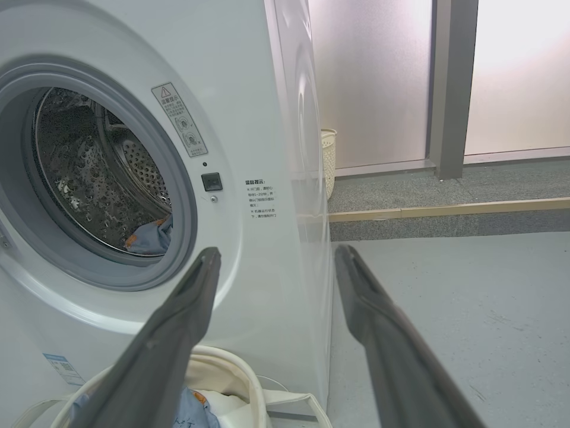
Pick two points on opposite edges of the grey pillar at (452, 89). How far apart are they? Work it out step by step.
True size ≈ 13.1 cm
Opposite edges: (431, 88), (470, 90)
Size in the image = sqrt((470 - 431)^2 + (90 - 88)^2) = 39 px
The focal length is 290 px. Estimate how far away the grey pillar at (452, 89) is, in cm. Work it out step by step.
Distance from the camera = focal length * true size / size in the image = 290 * 13.1 / 39 = 97.4 cm
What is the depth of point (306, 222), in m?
0.390
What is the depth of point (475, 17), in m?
0.885
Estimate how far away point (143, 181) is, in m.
0.802
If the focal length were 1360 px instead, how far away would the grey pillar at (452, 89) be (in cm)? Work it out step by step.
Distance from the camera = focal length * true size / size in the image = 1360 * 13.1 / 39 = 456.8 cm
